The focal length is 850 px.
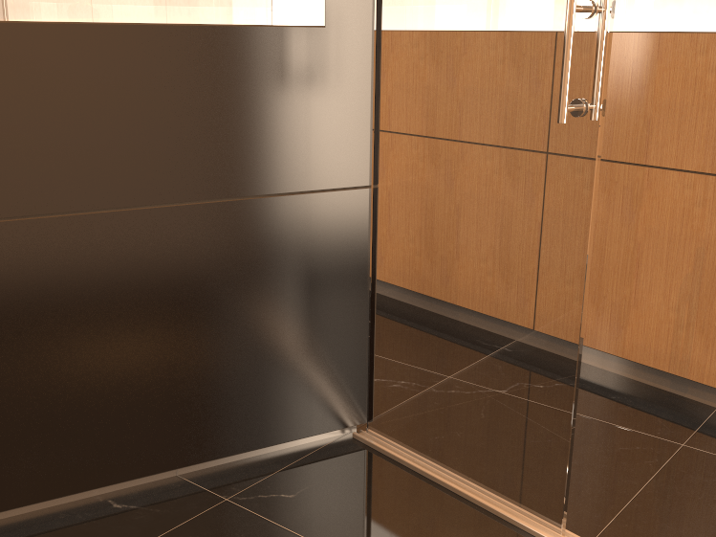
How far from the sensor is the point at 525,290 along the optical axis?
245 cm

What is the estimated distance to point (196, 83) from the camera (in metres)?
2.50

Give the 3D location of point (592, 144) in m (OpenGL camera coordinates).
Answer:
(0.60, 0.32, -2.21)

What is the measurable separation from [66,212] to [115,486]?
3.05 ft

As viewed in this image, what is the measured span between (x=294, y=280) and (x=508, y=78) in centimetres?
96

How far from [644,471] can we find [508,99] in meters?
1.40

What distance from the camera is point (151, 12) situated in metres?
2.39

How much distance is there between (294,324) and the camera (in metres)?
2.86

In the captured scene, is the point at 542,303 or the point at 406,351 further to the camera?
the point at 406,351

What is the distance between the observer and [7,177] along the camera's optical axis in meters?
2.29

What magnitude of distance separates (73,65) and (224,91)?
17.5 inches

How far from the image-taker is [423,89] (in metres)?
2.62

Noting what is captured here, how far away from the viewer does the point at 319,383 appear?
117 inches

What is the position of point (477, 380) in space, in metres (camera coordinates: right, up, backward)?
(0.37, -0.35, -2.65)

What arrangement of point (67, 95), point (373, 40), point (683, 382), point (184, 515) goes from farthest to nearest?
point (683, 382) → point (373, 40) → point (184, 515) → point (67, 95)

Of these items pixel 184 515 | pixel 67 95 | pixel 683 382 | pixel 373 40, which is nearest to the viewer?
pixel 67 95

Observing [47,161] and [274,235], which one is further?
[274,235]

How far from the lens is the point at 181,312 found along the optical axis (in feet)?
8.67

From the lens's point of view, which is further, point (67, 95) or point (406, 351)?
point (406, 351)

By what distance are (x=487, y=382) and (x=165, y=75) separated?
133 cm

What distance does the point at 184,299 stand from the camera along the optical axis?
2639mm

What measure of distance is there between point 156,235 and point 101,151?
0.30m

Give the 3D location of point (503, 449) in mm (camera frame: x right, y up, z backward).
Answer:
(449, -559, -2616)
